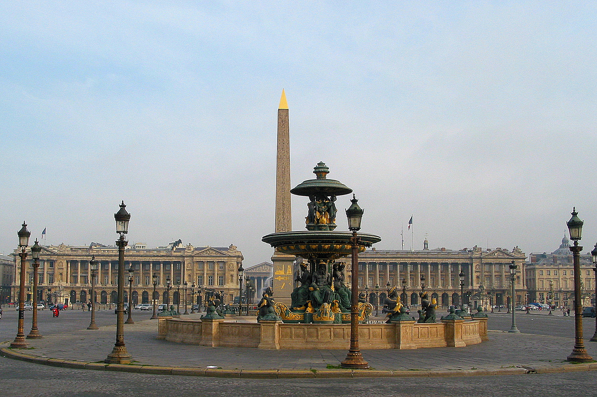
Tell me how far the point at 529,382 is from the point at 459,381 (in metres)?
1.42

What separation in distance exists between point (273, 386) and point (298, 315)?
32.7 feet

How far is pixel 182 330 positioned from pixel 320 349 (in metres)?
5.87

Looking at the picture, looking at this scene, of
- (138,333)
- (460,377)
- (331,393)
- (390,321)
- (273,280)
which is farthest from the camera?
(273,280)

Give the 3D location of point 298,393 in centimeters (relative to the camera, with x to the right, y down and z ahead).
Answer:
(-1, 358, 1202)

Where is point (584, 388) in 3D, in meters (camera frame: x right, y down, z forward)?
(5.58, 3.71, 12.76)

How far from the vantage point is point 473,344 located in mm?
23141

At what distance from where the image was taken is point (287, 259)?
133 ft

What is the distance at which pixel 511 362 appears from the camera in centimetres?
1683

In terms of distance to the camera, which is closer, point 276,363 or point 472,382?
point 472,382

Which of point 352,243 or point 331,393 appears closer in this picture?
point 331,393

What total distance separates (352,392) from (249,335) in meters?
8.66

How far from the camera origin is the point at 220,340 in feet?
69.1

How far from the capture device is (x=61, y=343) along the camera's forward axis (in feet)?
76.7

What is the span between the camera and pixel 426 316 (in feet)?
75.2

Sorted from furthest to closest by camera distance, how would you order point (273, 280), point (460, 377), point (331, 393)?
point (273, 280)
point (460, 377)
point (331, 393)

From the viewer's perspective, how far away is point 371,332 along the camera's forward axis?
2012cm

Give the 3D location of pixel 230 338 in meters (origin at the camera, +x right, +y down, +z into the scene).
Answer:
(-2.17, 4.46, 20.88)

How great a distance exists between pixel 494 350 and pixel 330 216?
7.79 metres

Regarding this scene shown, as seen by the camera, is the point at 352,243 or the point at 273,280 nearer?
the point at 352,243

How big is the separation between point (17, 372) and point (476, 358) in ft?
38.0

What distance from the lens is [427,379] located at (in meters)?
13.9

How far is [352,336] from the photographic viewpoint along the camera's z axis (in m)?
15.5
